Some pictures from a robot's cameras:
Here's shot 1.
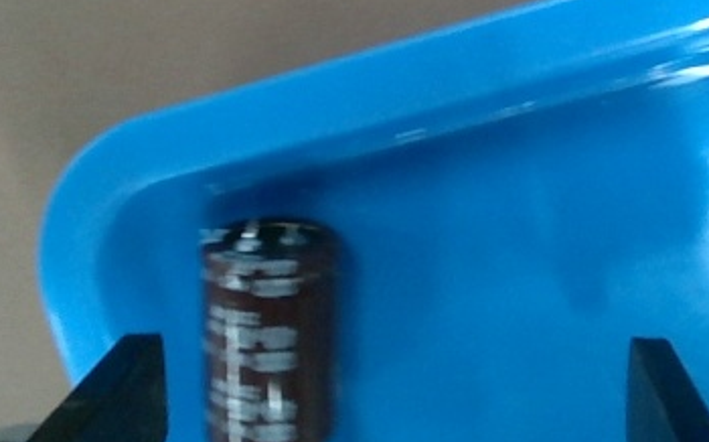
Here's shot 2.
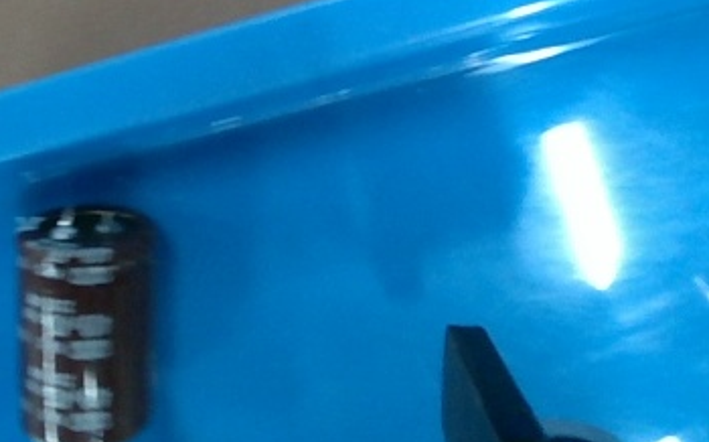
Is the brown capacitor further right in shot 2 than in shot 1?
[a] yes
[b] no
b

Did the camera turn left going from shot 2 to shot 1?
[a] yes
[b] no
a

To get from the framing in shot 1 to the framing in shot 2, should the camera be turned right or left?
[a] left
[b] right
b

